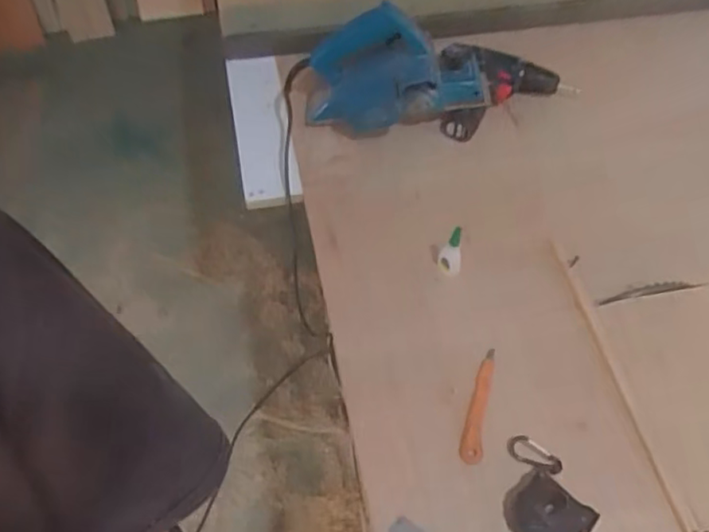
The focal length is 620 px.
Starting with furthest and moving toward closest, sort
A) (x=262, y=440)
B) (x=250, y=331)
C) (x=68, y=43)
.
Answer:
(x=68, y=43), (x=250, y=331), (x=262, y=440)

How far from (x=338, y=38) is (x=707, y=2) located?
0.711 m

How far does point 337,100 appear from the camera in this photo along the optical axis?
3.094 feet

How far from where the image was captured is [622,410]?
725mm

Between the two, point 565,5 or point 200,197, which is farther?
point 200,197

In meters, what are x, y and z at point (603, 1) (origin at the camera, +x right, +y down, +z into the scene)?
(0.448, -0.475, 1.104)

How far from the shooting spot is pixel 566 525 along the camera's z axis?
1.999 ft

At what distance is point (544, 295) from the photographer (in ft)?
2.642

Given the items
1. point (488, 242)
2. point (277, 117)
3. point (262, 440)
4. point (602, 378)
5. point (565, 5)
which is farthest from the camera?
point (262, 440)

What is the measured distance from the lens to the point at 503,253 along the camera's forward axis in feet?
2.727

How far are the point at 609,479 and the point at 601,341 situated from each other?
17.4 cm

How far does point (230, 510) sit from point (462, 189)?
3.210ft

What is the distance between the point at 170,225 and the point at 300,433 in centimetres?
82.2

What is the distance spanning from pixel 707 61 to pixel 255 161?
76.9 centimetres

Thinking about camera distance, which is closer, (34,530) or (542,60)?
(34,530)

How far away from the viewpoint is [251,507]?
1429mm

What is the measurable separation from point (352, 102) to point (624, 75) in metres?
0.472

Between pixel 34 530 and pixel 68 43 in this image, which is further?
pixel 68 43

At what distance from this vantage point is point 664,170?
3.130 feet

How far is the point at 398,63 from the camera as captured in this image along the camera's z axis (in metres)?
0.872

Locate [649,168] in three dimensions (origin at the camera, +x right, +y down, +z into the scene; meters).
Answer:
(0.460, -0.152, 0.955)

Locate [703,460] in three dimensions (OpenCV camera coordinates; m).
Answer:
(0.397, 0.221, 0.697)

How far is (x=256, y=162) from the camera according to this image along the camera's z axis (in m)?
0.949
